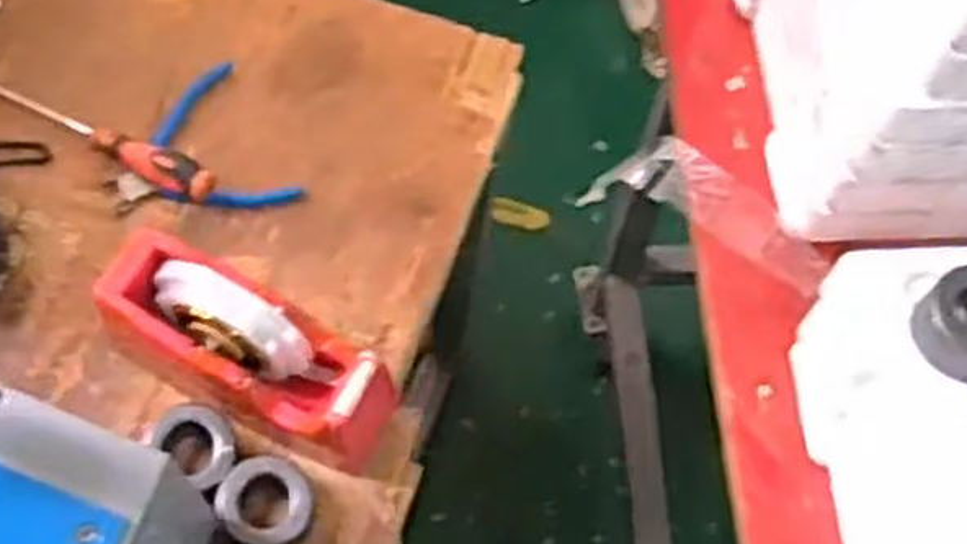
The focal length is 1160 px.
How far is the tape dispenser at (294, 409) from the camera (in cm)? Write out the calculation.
Edge pixels: (103, 270), (389, 429)
Real span ≈ 22.0 cm
Span in pixels = √((389 − 103)² + (429 − 270)²) = 327 px
Distance from the camera = focal length × real span / span in pixels = 1160 × 22.0 / 327 = 78.0 cm
